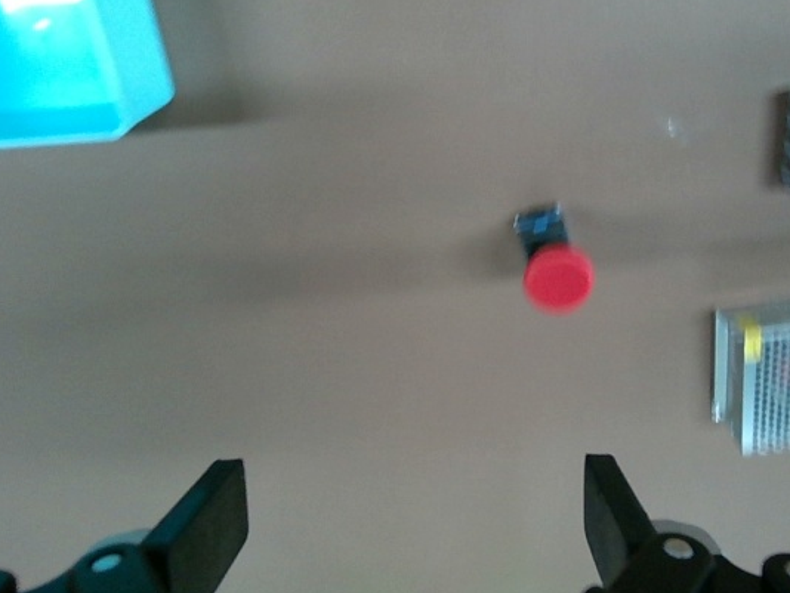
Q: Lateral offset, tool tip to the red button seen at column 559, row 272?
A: Right by 6.7 centimetres
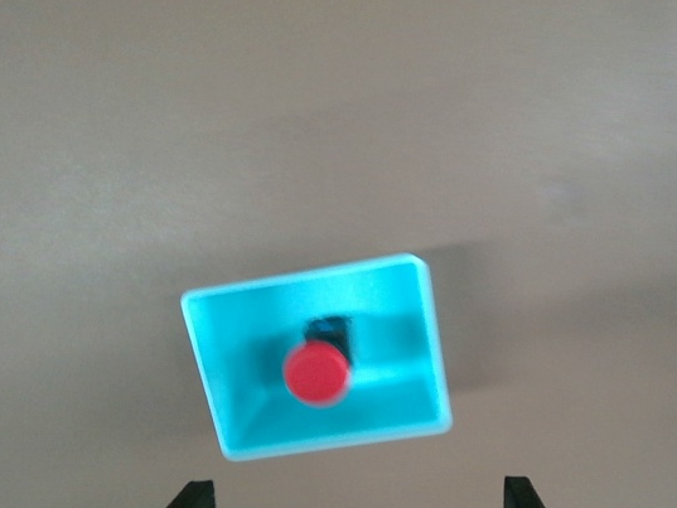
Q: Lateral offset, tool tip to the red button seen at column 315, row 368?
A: Left by 3.5 centimetres
